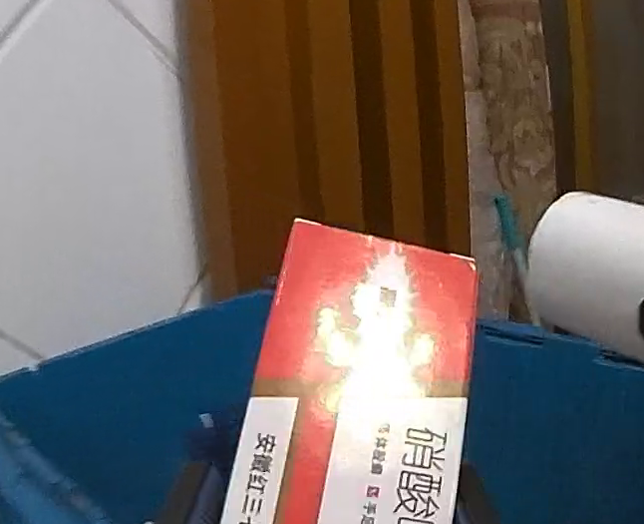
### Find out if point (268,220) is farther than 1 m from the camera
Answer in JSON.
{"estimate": false}

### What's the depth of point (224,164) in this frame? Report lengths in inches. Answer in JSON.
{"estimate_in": 29.1}

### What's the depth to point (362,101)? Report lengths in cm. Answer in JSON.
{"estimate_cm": 87.1}

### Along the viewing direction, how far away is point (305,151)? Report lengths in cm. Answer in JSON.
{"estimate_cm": 80.4}

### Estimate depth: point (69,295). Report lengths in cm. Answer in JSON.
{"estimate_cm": 71.6}

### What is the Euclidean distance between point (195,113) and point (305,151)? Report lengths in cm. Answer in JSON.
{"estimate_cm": 15.3}

